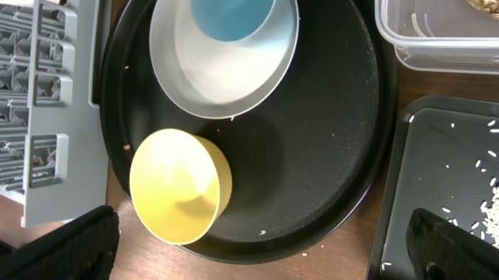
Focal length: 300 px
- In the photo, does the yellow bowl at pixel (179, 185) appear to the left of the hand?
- yep
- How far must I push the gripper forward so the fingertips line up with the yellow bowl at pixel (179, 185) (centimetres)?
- 22.2 cm from the fingertips.
